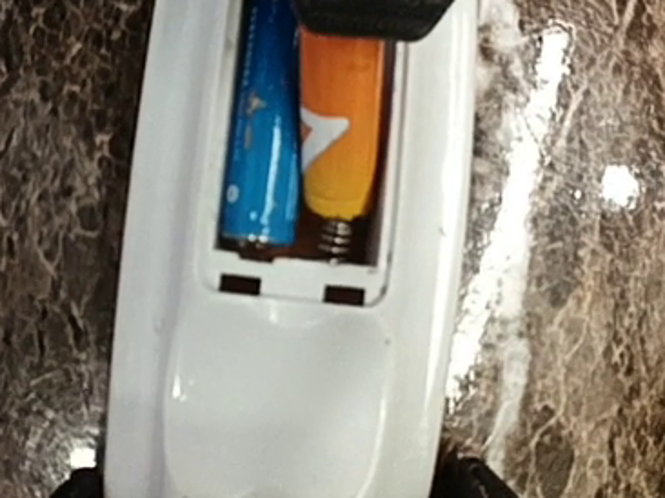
[request] In a straight line, is the orange battery at (344, 71) more than 40 mm from where the gripper's fingertips are?
A) No B) Yes
[reply] B
[request] Determine whether the orange battery at (344, 71) is down or up from the blue battery at (264, 168) in the image.
A) up B) down
[reply] A
